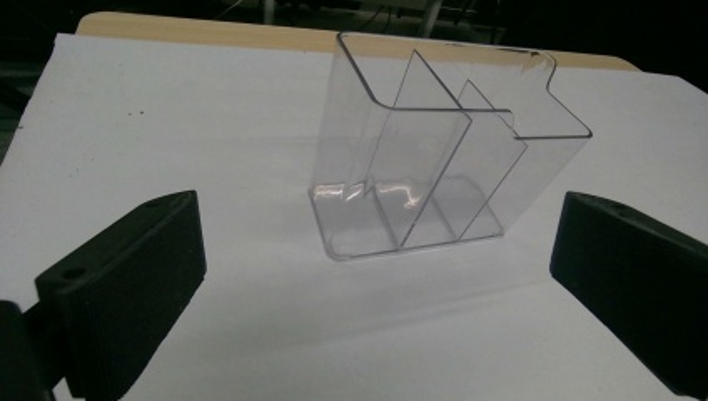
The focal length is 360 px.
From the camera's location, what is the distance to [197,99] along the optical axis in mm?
272

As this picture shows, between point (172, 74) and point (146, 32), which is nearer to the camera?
point (172, 74)

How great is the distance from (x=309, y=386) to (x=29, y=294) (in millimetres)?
127

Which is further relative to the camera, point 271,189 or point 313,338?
point 271,189

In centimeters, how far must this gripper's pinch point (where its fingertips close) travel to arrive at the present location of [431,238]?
12.0

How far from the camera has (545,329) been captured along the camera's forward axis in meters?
0.204

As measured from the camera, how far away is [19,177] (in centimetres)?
19.3

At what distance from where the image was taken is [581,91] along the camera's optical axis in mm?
443

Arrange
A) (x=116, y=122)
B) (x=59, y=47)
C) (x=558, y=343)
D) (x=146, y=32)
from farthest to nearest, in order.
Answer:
(x=146, y=32) > (x=59, y=47) > (x=116, y=122) > (x=558, y=343)

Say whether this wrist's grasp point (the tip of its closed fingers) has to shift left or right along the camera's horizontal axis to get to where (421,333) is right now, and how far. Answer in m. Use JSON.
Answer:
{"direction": "right", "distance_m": 0.025}

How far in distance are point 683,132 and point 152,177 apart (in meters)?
0.555

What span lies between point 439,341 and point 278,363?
0.081 m

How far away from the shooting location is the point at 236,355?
15.9cm

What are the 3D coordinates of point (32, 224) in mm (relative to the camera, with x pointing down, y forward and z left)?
(12, 178, 159)

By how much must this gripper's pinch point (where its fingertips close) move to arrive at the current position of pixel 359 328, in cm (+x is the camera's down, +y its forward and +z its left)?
(5.6, 6.7, 0.7)

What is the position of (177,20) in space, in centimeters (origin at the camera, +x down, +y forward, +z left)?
(-18.4, 36.9, 18.1)

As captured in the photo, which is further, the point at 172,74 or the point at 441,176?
the point at 172,74

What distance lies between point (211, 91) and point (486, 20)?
7.507 ft

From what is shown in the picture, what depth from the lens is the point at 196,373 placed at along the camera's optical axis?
5.93 inches

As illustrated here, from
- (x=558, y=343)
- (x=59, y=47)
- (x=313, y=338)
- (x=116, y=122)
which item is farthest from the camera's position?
(x=59, y=47)

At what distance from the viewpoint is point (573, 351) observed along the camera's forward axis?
0.198 meters

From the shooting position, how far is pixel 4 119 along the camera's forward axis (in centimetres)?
98.1

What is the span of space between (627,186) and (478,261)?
0.199 meters

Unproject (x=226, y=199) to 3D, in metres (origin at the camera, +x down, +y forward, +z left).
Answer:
(-0.001, 0.215, 0.076)

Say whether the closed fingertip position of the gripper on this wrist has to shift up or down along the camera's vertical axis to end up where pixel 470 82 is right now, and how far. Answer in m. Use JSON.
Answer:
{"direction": "up", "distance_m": 0.081}

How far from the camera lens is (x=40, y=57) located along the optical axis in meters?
1.147

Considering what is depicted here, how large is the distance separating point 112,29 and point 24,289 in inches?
10.98
